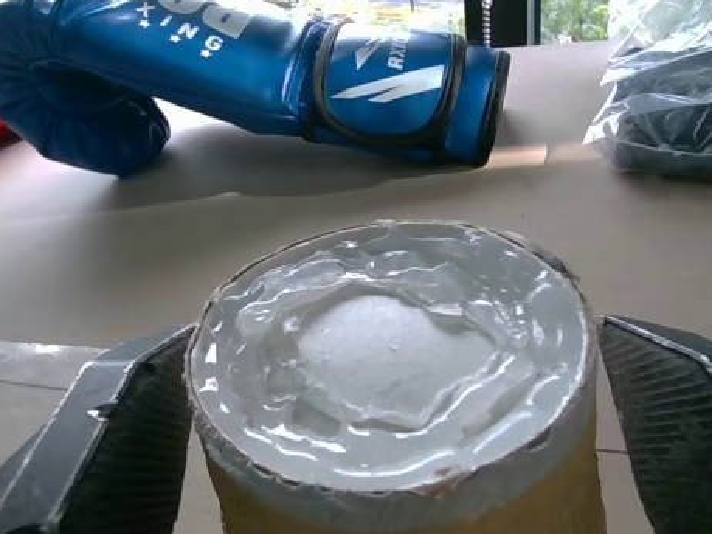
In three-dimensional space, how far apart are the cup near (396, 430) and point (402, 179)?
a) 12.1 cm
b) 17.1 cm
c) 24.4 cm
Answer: c
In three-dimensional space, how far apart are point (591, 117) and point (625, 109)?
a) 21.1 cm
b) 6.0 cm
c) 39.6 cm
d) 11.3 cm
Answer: b
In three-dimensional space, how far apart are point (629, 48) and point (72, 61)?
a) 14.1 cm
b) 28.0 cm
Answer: b
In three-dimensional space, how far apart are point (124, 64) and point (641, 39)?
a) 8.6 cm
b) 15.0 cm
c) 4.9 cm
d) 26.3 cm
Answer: d
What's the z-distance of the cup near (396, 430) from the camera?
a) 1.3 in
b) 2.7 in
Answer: b
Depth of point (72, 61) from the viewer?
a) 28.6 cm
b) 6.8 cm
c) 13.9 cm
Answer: a
